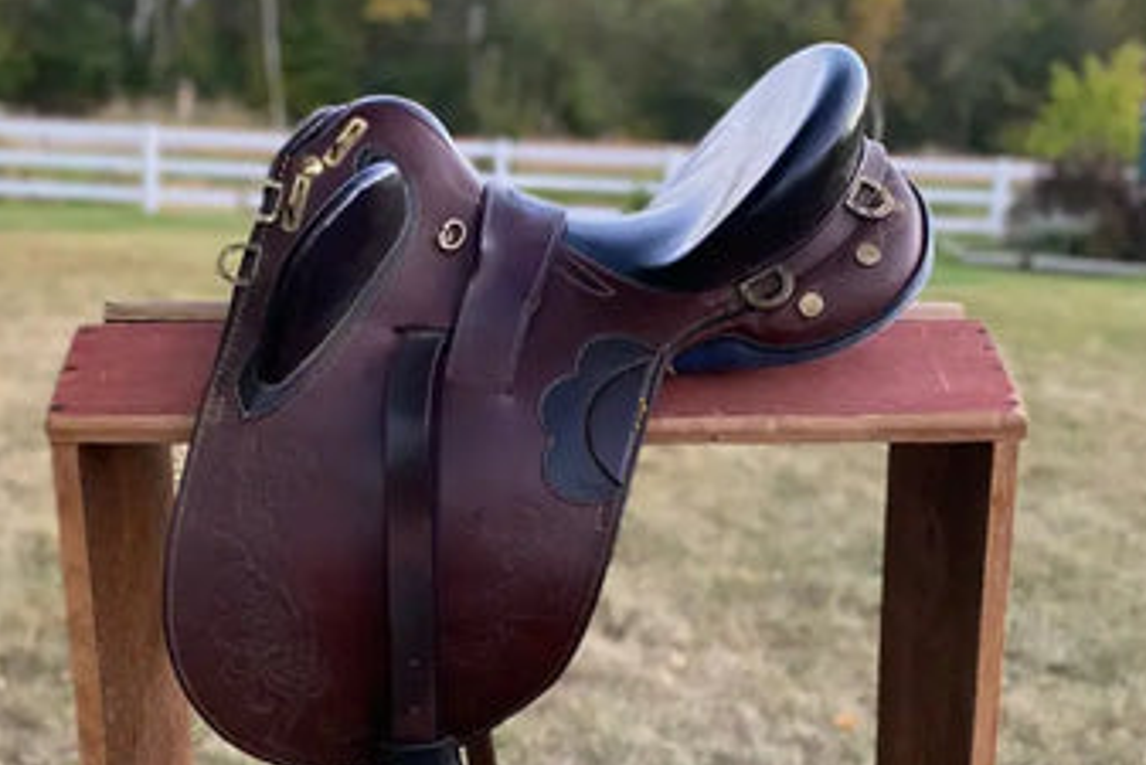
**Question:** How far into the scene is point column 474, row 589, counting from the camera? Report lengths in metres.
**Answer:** ~1.477 metres

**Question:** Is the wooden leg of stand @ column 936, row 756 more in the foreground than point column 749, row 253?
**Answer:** No

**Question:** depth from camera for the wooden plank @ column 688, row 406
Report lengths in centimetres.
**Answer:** ~154.0 centimetres

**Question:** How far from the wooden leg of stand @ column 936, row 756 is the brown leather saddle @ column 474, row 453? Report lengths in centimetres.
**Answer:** ~55.1 centimetres

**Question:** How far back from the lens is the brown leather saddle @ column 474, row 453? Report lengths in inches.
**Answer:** ~58.0 inches

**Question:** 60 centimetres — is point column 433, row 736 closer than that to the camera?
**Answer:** No

